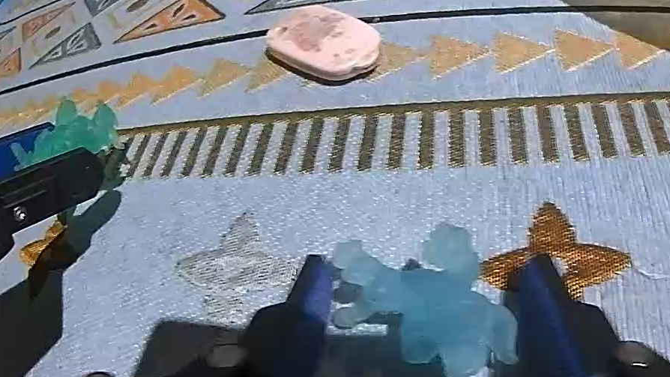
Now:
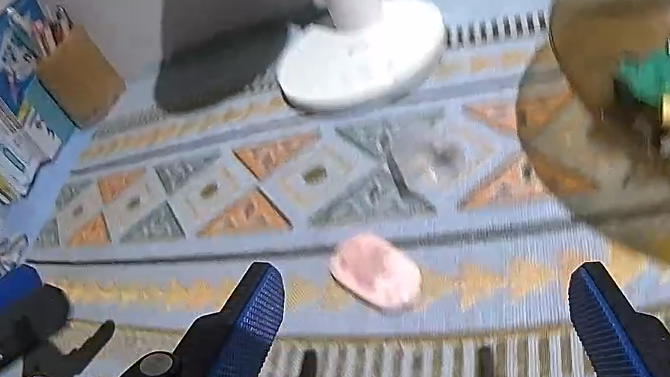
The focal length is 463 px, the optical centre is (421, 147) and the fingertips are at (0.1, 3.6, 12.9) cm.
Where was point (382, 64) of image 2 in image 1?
out of view
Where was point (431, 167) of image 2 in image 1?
out of view
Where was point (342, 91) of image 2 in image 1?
out of view
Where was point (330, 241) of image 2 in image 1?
[269, 24]
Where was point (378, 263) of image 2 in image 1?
[328, 28]
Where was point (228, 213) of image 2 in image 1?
[154, 18]
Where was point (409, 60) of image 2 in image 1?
out of view
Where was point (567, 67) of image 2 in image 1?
out of view
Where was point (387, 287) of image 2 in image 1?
[337, 51]
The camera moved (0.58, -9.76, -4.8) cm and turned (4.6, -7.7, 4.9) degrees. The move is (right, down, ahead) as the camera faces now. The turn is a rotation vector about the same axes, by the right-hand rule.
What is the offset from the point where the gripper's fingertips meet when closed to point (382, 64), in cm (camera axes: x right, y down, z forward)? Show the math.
Same point in image 1: out of view, so can't triangulate
Depth ≈ 36.9 cm
Right of the camera = (x − centre x) × depth / focal length = (382 − 421) × 36.9 / 463 = -3.1 cm
Down from the camera = (y − centre y) × depth / focal length = (64 − 147) × 36.9 / 463 = -6.6 cm
From the fingertips = (right, down, depth) − fingertips = (-3.1, -6.6, 36.9) − (0.1, 3.6, 12.9) = (-3.2, -10.2, 24.0) cm
Would the fingertips close on that exact spot? no
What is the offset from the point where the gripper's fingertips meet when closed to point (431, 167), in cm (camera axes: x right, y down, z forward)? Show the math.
Same point in image 1: out of view, so can't triangulate
Depth ≈ 30.1 cm
Right of the camera = (x − centre x) × depth / focal length = (431 − 421) × 30.1 / 463 = 0.7 cm
Down from the camera = (y − centre y) × depth / focal length = (167 − 147) × 30.1 / 463 = 1.3 cm
From the fingertips = (right, down, depth) − fingertips = (0.7, 1.3, 30.1) − (0.1, 3.6, 12.9) = (0.6, -2.3, 17.2) cm
Would the fingertips close on that exact spot? no
